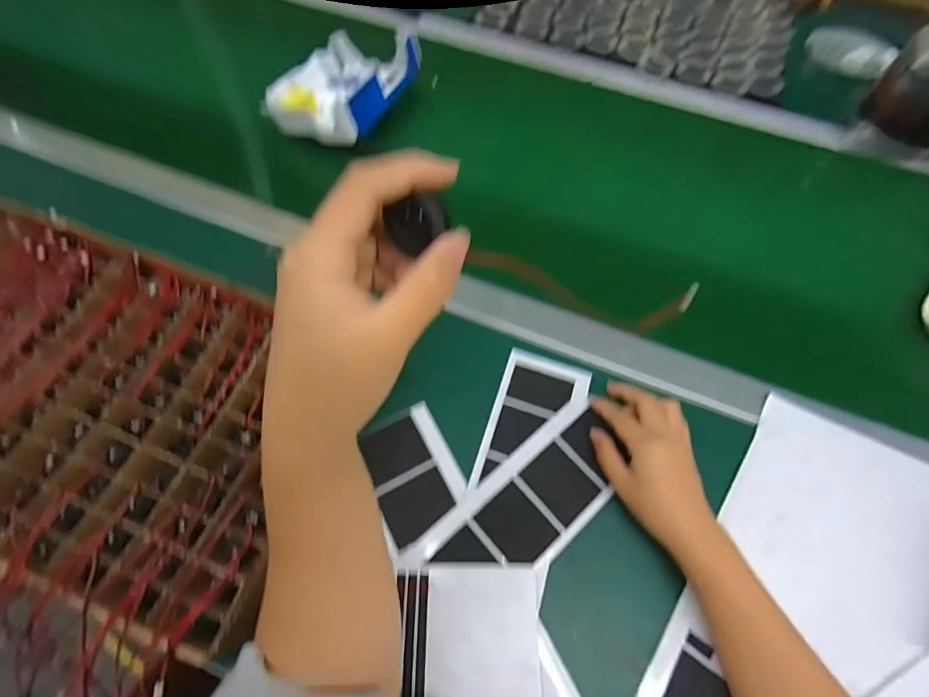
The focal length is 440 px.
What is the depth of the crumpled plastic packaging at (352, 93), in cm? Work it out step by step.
Endpoints: (283, 133), (412, 28)
Actual size: about 21.4 cm
Size in the image = sqrt((412 - 283)^2 + (133 - 28)^2) = 166 px
Distance from the camera = focal length * actual size / size in the image = 440 * 21.4 / 166 = 56.7 cm
